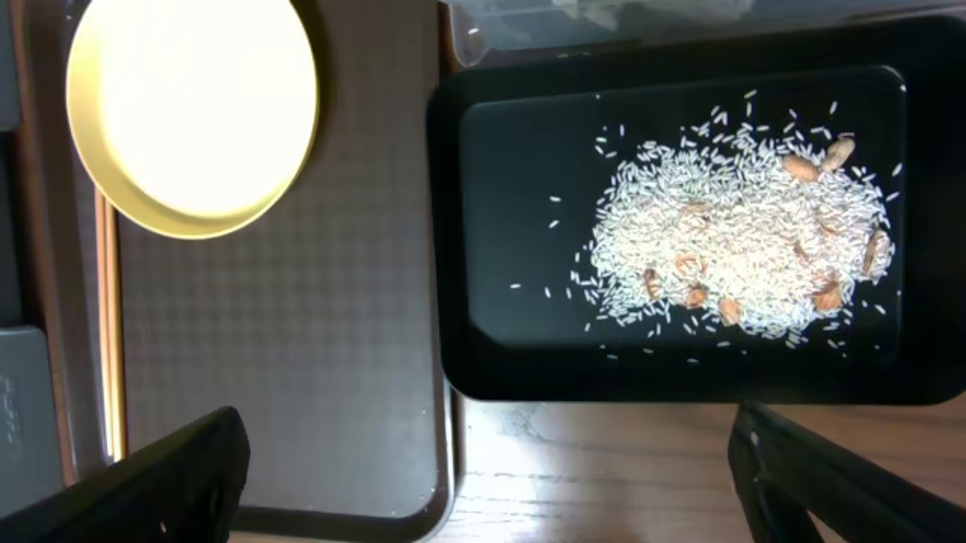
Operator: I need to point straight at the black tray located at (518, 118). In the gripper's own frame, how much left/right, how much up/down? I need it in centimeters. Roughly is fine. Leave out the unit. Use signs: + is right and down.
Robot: +2, -3
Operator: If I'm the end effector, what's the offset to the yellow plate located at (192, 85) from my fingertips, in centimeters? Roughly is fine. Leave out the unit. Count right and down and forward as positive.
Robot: -20, -5, +28
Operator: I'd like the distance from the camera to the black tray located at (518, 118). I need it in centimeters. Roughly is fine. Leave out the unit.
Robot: 30
